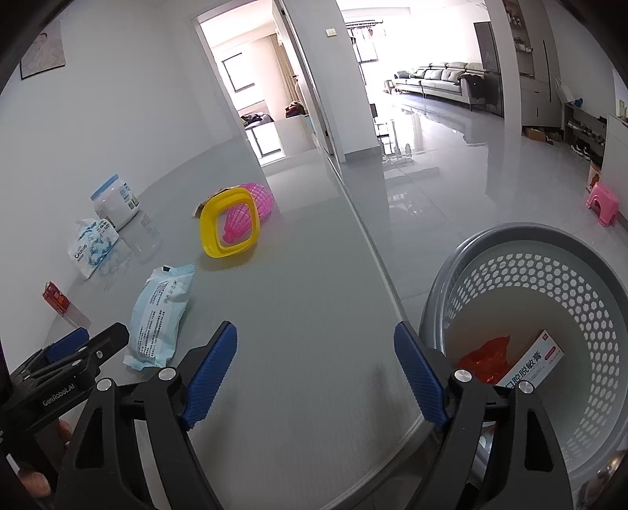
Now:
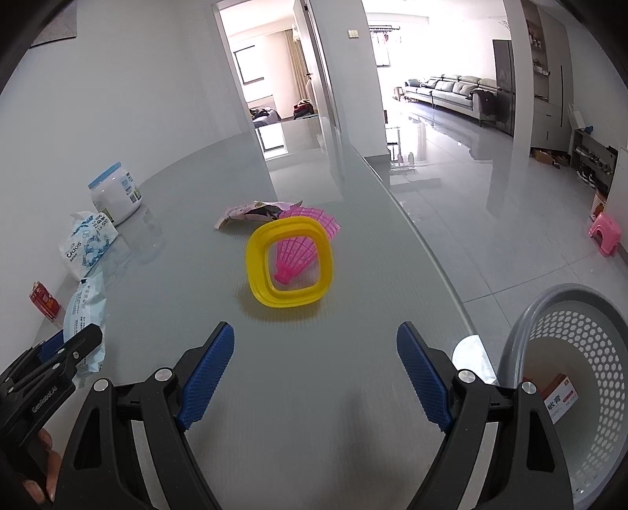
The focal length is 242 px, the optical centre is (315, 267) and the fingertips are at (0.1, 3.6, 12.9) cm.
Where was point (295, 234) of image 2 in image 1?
[236, 204]
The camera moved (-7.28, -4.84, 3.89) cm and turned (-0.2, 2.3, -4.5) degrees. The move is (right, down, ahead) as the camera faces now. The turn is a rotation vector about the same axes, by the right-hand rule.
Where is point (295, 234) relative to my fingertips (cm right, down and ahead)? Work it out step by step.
In image 1: (236, 204)
Lens distortion: too large to triangulate
Estimated depth: about 20.1 cm
Right of the camera = (x - centre x) * depth / focal length = (295 - 315) * 20.1 / 242 = -1.7 cm
Down from the camera = (y - centre y) * depth / focal length = (234 - 267) * 20.1 / 242 = -2.7 cm
Offset = (right, down, depth) - fingertips = (-1.7, -2.7, 20.1) - (0.1, 3.6, 12.9) = (-1.8, -6.3, 7.2) cm
Between the fingers? no
